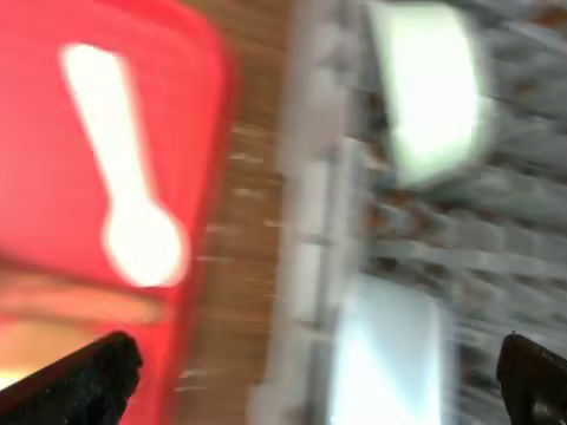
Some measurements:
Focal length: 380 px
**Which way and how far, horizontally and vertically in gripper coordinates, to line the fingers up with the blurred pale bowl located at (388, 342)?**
right 3.4 cm, down 6.4 cm

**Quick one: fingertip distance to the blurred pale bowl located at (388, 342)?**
10.2 cm

